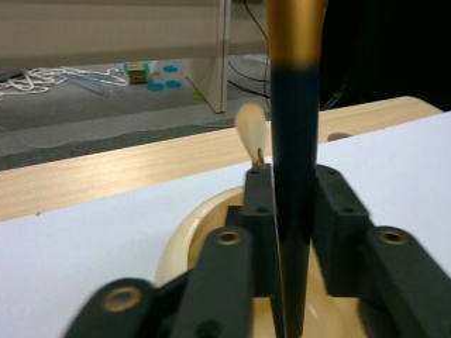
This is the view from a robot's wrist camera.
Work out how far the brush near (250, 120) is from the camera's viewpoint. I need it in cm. 13.3 centimeters
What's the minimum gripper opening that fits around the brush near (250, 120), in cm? 1.1 centimeters
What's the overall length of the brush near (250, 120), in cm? 2.4 centimeters
